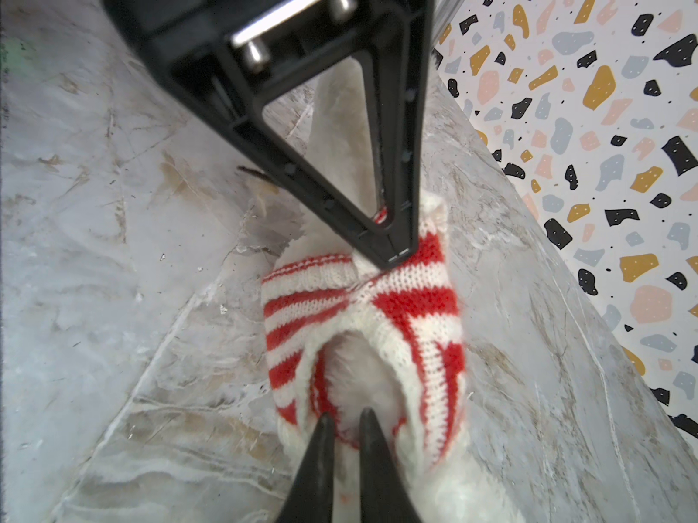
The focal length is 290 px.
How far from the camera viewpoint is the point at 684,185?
0.45 metres

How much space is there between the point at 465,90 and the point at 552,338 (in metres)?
0.56

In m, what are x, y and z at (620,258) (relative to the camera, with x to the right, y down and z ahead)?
(0.477, -0.006, 0.521)

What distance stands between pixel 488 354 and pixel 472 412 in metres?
0.07

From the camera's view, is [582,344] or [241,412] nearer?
[241,412]

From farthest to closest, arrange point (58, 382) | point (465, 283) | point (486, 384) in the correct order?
point (465, 283), point (486, 384), point (58, 382)

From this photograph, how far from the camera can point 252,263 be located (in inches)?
9.61

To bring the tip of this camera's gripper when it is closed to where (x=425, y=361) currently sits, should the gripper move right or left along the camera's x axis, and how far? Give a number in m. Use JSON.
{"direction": "right", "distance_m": 0.027}

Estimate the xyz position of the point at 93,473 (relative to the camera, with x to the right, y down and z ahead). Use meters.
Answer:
(-0.129, 0.100, 0.149)

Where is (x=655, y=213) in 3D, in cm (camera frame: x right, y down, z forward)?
(49.8, -7.3, 48.0)

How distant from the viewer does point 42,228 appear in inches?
7.34

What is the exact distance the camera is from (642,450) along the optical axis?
0.39 m

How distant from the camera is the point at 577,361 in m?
0.41

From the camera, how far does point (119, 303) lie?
18.8 centimetres

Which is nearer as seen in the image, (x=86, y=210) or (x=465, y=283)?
(x=86, y=210)

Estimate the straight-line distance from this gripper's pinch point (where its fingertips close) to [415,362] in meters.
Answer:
0.03

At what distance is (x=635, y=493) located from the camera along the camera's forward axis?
0.34 meters

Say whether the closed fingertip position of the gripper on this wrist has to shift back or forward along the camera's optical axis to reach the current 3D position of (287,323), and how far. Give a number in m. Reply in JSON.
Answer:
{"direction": "forward", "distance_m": 0.035}

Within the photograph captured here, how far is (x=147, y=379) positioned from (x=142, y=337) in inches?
0.97

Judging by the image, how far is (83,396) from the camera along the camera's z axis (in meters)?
0.16

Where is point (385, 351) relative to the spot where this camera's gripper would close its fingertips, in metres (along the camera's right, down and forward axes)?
(0.013, -0.022, 0.002)

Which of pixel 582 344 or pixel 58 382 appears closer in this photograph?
pixel 58 382

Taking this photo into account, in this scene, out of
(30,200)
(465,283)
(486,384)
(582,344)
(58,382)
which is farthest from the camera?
(582,344)

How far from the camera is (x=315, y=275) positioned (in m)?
0.12

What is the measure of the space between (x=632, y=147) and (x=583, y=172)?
0.07 meters

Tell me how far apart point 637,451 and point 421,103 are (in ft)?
1.75

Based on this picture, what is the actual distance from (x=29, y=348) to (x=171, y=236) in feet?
0.32
